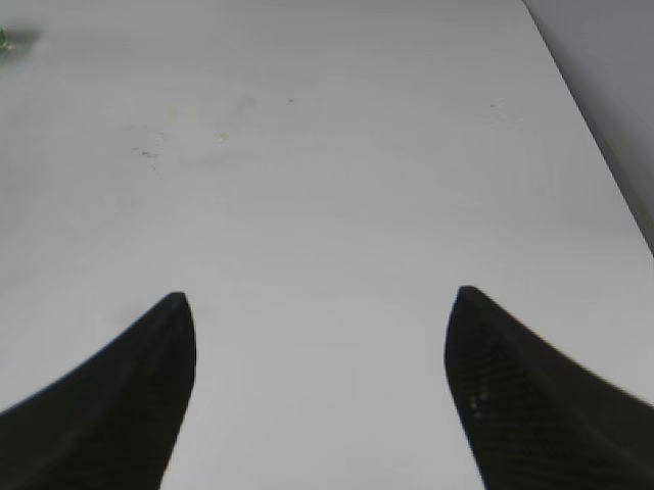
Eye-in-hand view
Question: At what distance from the camera does the point at column 545, row 190 appear, in meters? Tell me briefly.
Answer: 0.400 meters or so.

Question: At what distance from the camera does the point at column 520, row 288 appear, in meters? Tell me briefly.
Answer: 0.345 meters or so.

Question: At what distance from the camera does the point at column 538, row 283 appear, in meters? Tell me briefly.
Answer: 0.348 meters or so.

Question: At what distance from the camera does the point at column 184, row 358 appear, in meters? Tell me briefly.
Answer: 0.111 meters or so.

Question: At what distance from the camera does the point at column 82, row 192 appear, in meters? Tell me briefly.
Answer: 0.392 meters or so.

Question: At what distance from the camera does the point at column 235, row 259 appear, in meters? Tell me briefly.
Answer: 0.355 meters or so.

